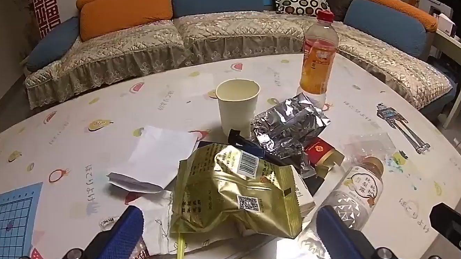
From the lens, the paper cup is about 33 cm away.
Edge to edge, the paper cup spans 6 cm.
